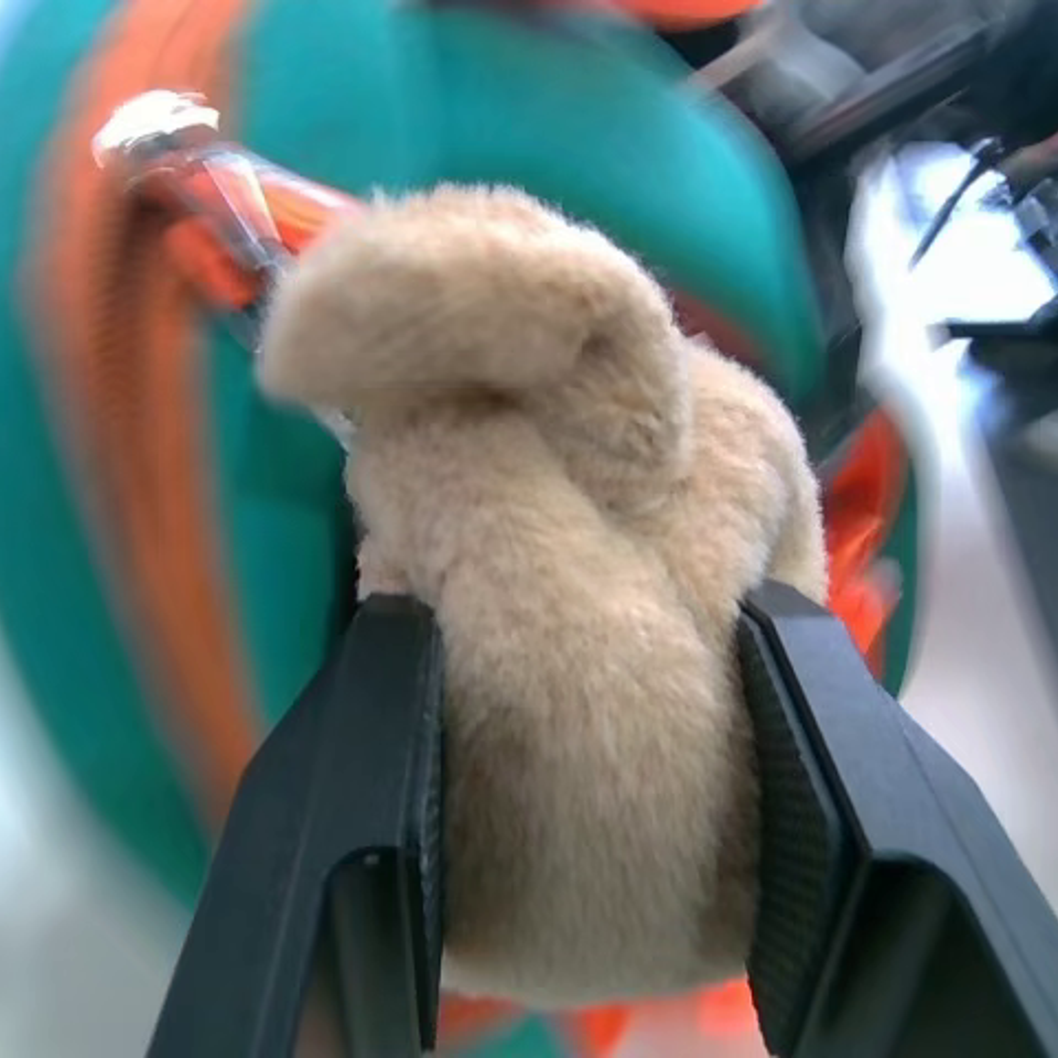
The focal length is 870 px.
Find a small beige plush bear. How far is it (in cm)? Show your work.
Location: (567, 640)
Endpoints: (464, 187), (705, 984)
Apparent span = √((705 - 464)² + (984 - 187)²) = 833 px
Real span ≈ 7.6 cm
Distance from the camera = focal length × real span / apparent span = 870 × 7.6 / 833 = 7.9 cm
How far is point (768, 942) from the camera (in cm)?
7.4
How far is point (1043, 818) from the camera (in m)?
0.269
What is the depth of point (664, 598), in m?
0.080
